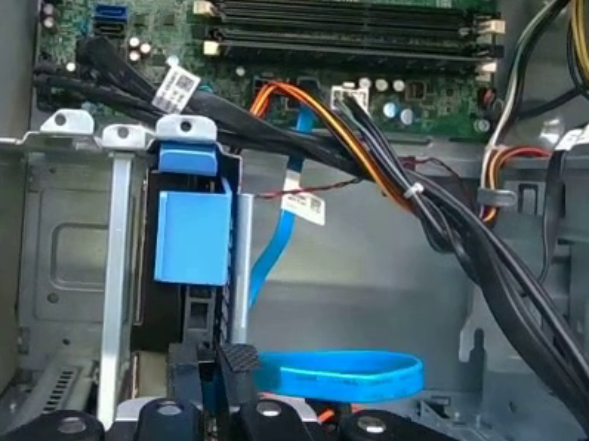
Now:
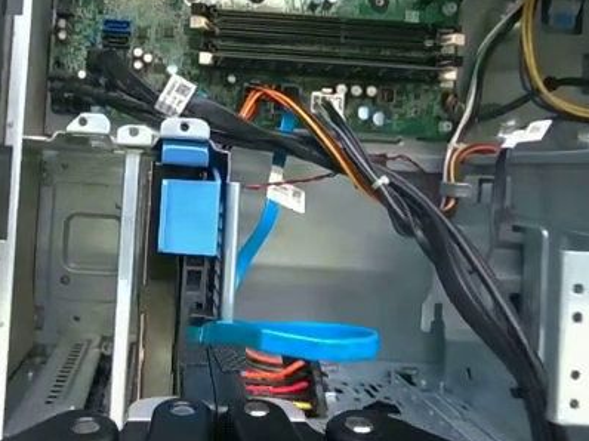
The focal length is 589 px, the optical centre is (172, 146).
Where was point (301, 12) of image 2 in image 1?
out of view
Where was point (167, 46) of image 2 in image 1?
[168, 36]
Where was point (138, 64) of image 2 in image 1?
[134, 55]
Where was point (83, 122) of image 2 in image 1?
[61, 120]
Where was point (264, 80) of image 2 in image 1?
[277, 73]
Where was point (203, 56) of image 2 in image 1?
[208, 46]
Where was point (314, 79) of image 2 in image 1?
[334, 71]
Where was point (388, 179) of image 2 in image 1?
[422, 187]
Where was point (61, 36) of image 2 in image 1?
[47, 24]
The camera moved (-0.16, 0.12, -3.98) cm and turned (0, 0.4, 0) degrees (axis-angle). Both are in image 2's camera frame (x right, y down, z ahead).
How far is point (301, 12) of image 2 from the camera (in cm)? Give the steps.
Match in image 1: out of view, so can't triangulate
Depth by eye: about 35.3 cm
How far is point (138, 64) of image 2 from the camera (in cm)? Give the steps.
Match in image 1: (134, 55)
Lens distortion: small
Corrected for the turn = (134, 55) rotated by (0, -0.4, 0) degrees = (130, 55)
Shift in y = 55 - 64 = -9 px, too small to triangulate
Depth by eye: about 34.6 cm
